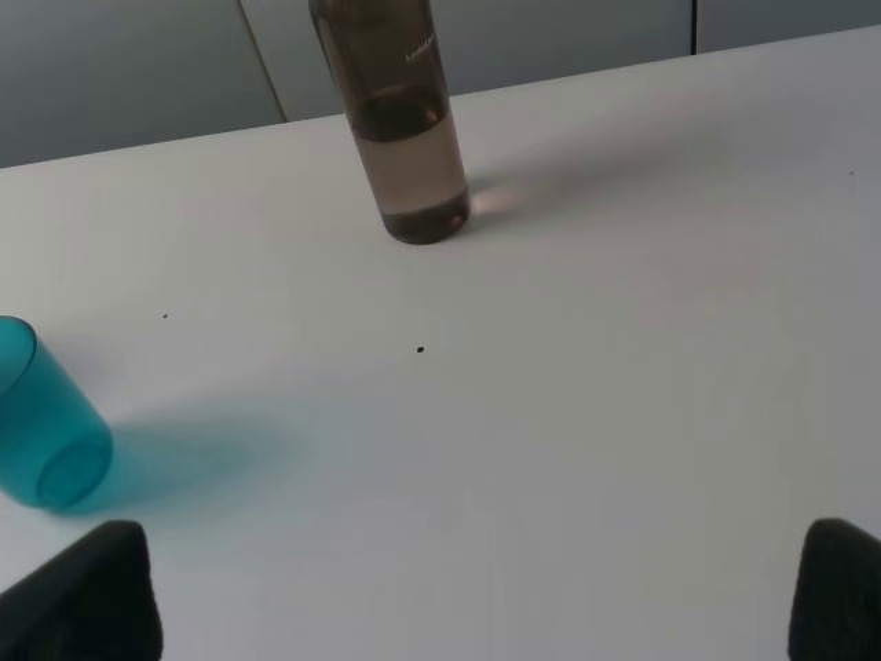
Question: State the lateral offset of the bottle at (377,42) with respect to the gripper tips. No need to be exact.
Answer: Left 3cm

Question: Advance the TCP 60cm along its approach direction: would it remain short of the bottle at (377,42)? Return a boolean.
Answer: False

